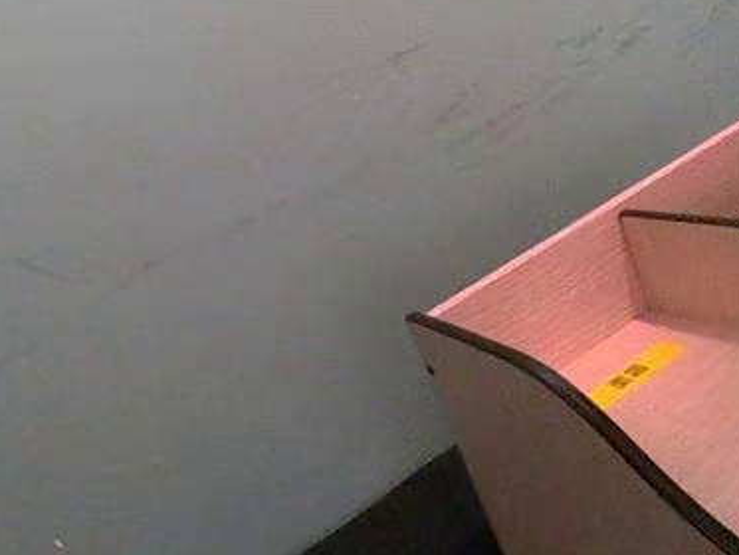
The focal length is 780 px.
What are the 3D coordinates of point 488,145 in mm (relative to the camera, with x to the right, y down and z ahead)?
(65, -73, 433)

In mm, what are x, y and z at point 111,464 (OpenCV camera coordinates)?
(-131, 95, 397)

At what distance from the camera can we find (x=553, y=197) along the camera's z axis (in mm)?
459

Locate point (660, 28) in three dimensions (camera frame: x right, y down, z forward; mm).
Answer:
(170, -146, 457)

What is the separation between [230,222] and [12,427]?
14.3cm

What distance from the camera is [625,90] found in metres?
0.459

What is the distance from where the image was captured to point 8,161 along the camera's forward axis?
0.337 meters

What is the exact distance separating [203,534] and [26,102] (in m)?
0.245

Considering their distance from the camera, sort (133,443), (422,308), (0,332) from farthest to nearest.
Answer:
(422,308) → (133,443) → (0,332)

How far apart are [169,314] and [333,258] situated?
9.0cm

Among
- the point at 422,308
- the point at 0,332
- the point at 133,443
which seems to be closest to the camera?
the point at 0,332

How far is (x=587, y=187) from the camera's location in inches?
18.39

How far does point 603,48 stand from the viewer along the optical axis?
0.445 m

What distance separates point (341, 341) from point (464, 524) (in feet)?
0.379

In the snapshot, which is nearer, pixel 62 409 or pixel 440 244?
pixel 62 409

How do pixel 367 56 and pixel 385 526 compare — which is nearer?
pixel 367 56

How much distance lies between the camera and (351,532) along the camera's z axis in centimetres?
45.2

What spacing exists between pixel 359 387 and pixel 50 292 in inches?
6.87

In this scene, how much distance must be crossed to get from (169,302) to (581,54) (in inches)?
10.44

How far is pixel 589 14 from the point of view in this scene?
0.435 meters

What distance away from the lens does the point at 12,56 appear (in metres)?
0.325

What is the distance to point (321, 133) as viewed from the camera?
0.392m
